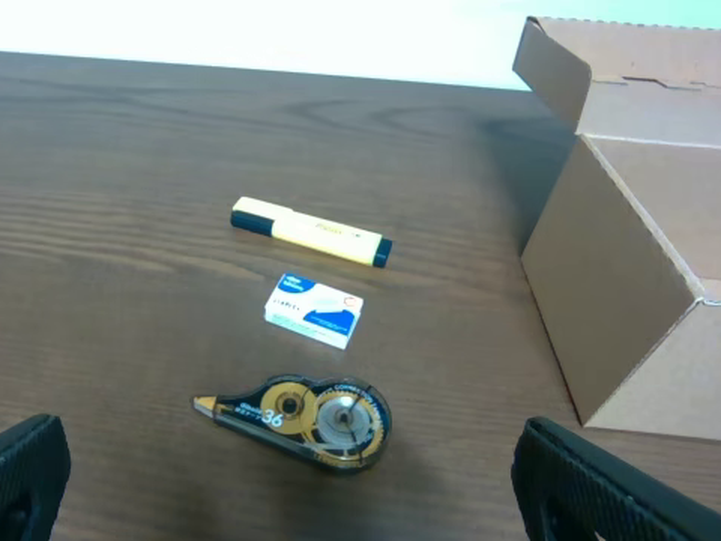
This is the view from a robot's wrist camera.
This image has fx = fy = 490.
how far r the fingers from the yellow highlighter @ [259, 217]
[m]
0.27
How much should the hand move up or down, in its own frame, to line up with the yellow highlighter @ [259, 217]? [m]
0.05 down
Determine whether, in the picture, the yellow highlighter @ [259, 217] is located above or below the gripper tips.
above
